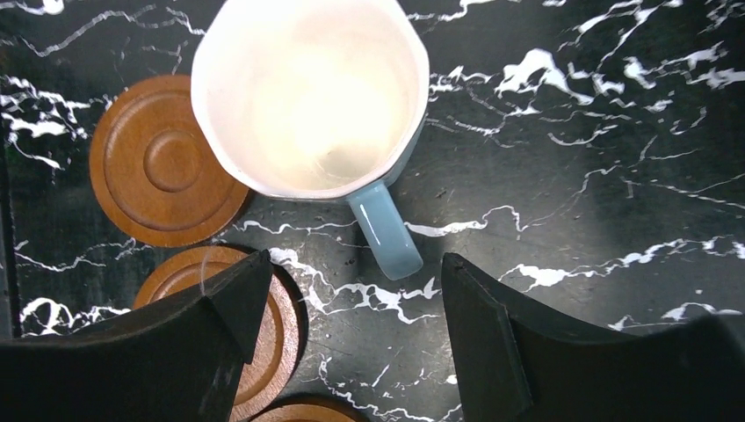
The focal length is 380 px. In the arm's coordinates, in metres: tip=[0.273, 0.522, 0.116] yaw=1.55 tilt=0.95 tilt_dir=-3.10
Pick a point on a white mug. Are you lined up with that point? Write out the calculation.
White mug: at (316, 40)
Spot straight below the gripper: (370, 254)
Offset right in the picture ~ -0.013 m
Offset up in the picture ~ 0.084 m
Picture right, in the arm's axes = (cos(yaw), sin(yaw)) = (cos(1.55), sin(1.55)) = (0.021, 1.000)
Picture up, in the arm's axes = (-sin(yaw), cos(yaw)) = (-1.000, 0.021)
Move = offset right * picture right + offset up * picture up = -0.013 * (0.021, 1.000) + 0.084 * (-1.000, 0.021) = (-0.084, -0.011) m
New position = tip + move = (0.273, 0.522) + (-0.084, -0.011) = (0.189, 0.511) m
Length of the move = sqrt((-0.084)**2 + (-0.011)**2) = 0.085 m
Lined up (within 0.02 m)? 0.085 >= 0.02, so no
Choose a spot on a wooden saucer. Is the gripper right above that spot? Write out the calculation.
Wooden saucer: at (169, 195)
Spot straight below the gripper: (370, 254)
Offset right in the picture ~ -0.128 m
Offset up in the picture ~ 0.038 m
Picture right, in the arm's axes = (cos(yaw), sin(yaw)) = (cos(1.55), sin(1.55)) = (0.021, 1.000)
Picture up, in the arm's axes = (-sin(yaw), cos(yaw)) = (-1.000, 0.021)
Move = offset right * picture right + offset up * picture up = -0.128 * (0.021, 1.000) + 0.038 * (-1.000, 0.021) = (-0.041, -0.127) m
New position = tip + move = (0.273, 0.522) + (-0.041, -0.127) = (0.232, 0.395) m
Length of the move = sqrt((-0.041)**2 + (-0.127)**2) = 0.133 m
Lined up (within 0.02 m)? 0.133 >= 0.02, so no
